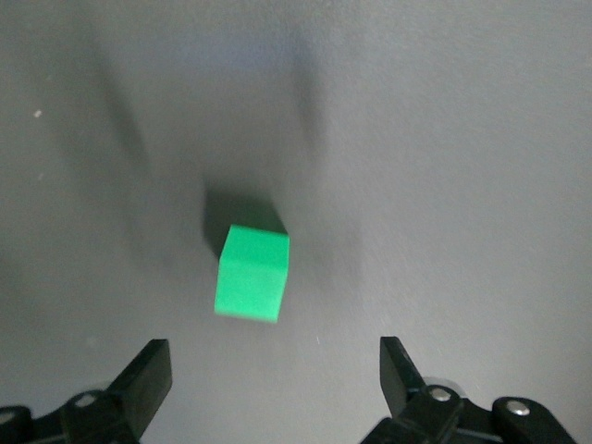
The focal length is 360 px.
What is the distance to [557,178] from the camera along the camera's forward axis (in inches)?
7.36

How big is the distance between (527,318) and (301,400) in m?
0.171

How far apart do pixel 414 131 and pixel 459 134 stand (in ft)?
0.073

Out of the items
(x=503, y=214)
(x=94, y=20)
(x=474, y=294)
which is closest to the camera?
(x=94, y=20)

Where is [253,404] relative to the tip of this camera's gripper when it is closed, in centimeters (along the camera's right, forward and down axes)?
(-2.5, 11.4, 7.7)

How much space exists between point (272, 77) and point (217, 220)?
8.2cm

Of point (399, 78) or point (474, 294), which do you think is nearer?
point (399, 78)

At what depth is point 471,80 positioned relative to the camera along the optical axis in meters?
0.165

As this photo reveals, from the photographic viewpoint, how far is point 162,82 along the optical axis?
0.545 feet

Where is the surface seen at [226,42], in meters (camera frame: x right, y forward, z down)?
(-0.032, 0.158, -0.082)

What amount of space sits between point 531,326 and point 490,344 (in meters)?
0.028

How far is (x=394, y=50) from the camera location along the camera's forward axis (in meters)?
0.159

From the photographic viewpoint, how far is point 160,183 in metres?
0.190

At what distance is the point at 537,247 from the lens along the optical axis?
0.683 ft

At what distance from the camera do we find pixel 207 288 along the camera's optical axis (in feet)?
0.733

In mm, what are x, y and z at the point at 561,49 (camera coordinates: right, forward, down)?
(116, 158, -78)

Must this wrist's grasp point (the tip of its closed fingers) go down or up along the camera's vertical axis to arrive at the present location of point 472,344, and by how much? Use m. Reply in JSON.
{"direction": "down", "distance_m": 0.020}

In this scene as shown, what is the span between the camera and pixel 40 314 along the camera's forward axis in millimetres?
233

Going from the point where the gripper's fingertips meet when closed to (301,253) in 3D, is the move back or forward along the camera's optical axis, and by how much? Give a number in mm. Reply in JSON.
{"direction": "forward", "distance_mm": 47}

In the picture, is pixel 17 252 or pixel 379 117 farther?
pixel 17 252

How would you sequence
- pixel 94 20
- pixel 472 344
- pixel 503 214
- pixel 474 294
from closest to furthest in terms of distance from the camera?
1. pixel 94 20
2. pixel 503 214
3. pixel 474 294
4. pixel 472 344

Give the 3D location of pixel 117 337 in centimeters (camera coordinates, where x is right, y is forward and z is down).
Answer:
(-12.4, 24.3, 7.6)

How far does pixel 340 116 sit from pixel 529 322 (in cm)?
18.8

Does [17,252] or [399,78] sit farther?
[17,252]

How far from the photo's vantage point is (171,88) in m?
0.168

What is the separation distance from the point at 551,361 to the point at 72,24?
34.9 cm

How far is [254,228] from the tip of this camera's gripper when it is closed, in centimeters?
7.4
